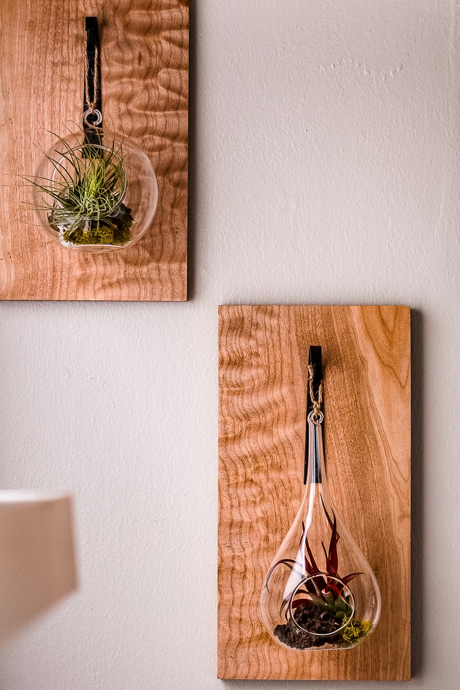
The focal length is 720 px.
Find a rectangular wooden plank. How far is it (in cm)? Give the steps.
Location: (281, 460)
Endpoints: (309, 678), (317, 308)
Apparent span = sqrt((317 - 309)**2 + (678 - 308)**2) = 370 px
Real span ~ 34.7 cm
Depth = focal length * real span / apparent span = 720 * 34.7 / 370 = 67.5 cm
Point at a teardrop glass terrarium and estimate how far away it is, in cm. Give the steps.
Location: (318, 570)
Endpoints: (310, 370), (321, 647)
Apparent span = sqrt((321 - 310)**2 + (647 - 370)**2) = 277 px
Real span ~ 23.6 cm
Depth = focal length * real span / apparent span = 720 * 23.6 / 277 = 61.3 cm
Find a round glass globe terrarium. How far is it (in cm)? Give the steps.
Location: (94, 192)
Endpoints: (42, 157), (148, 226)
Apparent span = sqrt((148 - 42)**2 + (226 - 157)**2) = 126 px
Real span ~ 11.1 cm
Depth = focal length * real span / apparent span = 720 * 11.1 / 126 = 63.4 cm
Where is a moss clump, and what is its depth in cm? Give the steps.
Location: (98, 229)
Endpoints: (52, 227), (131, 225)
Apparent span = sqrt((131 - 52)**2 + (227 - 225)**2) = 79 px
Real span ~ 7.0 cm
Depth = focal length * real span / apparent span = 720 * 7.0 / 79 = 63.8 cm
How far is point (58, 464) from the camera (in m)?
0.701
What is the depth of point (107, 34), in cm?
69.2
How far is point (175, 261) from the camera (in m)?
0.690
